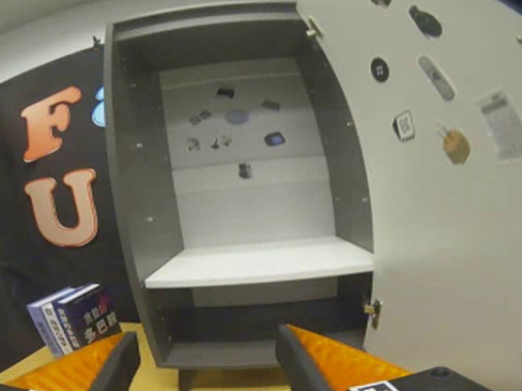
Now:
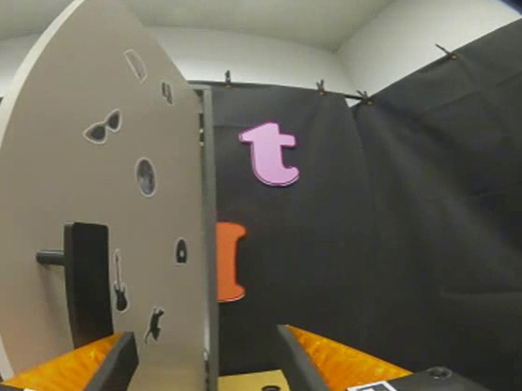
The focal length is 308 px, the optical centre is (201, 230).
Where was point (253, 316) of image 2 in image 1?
hidden
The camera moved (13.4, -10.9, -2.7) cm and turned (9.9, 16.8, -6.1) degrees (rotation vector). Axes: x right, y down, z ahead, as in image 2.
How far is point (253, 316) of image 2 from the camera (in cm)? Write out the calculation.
Match in image 1: hidden, so can't triangulate
Depth: about 97.5 cm
